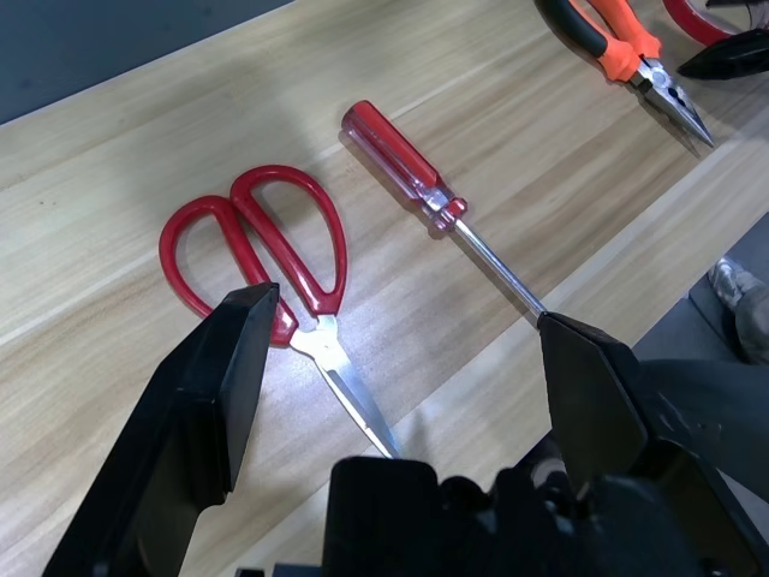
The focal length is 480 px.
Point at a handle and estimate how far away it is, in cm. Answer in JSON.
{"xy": [325, 303], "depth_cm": 23.1}
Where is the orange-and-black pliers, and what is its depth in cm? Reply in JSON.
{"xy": [629, 59], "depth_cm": 30.0}
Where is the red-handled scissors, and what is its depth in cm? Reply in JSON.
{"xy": [319, 343], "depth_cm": 22.6}
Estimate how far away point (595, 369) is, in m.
0.097
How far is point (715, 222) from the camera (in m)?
0.279
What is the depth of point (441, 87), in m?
0.288
